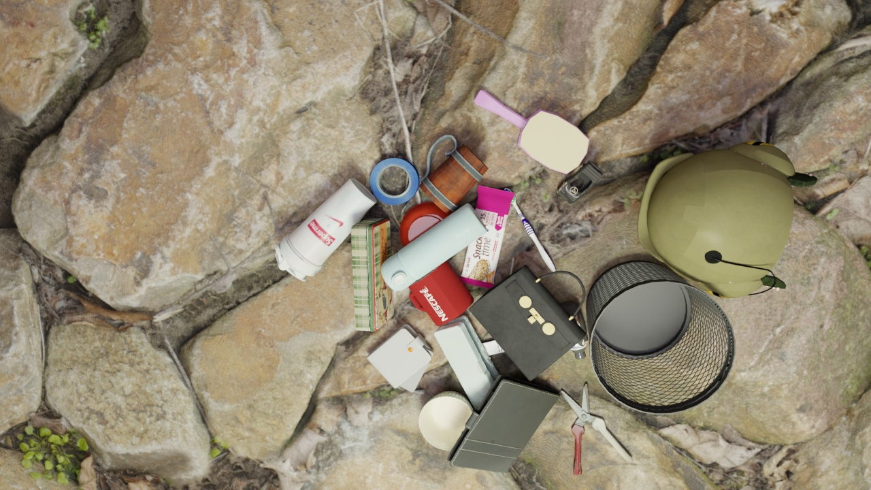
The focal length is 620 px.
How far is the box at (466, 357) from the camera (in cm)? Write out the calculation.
Opposite edges: (440, 326), (482, 405)
True size ≈ 17.7 cm
Size in the image = √((482 - 440)² + (405 - 326)²) = 89 px
Depth = focal length × true size / size in the image = 620 × 17.7 / 89 = 123.3 cm
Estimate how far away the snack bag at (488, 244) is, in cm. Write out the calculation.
Opposite edges: (495, 188), (477, 286)
True size ≈ 19.1 cm
Size in the image = √((495 - 477)² + (286 - 188)²) = 100 px
Depth = focal length × true size / size in the image = 620 × 19.1 / 100 = 118.4 cm
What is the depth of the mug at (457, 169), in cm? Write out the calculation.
Opposite edges: (468, 148), (425, 197)
True size ≈ 12.2 cm
Size in the image = √((468 - 425)² + (197 - 148)²) = 65 px
Depth = focal length × true size / size in the image = 620 × 12.2 / 65 = 116.4 cm
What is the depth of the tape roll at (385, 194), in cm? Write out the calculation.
Opposite edges: (369, 182), (419, 182)
True size ≈ 9.6 cm
Size in the image = 419 - 369 = 50 px
Depth = focal length × true size / size in the image = 620 × 9.6 / 50 = 119.0 cm
